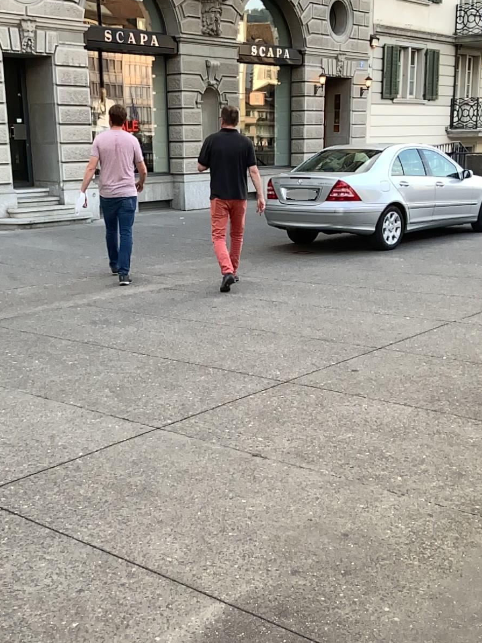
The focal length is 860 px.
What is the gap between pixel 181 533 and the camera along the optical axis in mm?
3261

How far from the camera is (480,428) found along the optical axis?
4.38 metres

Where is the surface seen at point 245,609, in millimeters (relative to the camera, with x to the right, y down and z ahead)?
(16, 921, 2702)

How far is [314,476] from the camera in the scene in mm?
3804

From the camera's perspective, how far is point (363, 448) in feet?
13.6

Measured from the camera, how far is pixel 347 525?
10.8ft

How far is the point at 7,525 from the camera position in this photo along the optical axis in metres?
3.35

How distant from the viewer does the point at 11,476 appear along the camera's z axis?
386 cm

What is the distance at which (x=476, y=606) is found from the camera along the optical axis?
8.81 feet

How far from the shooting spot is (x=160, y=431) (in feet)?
14.6
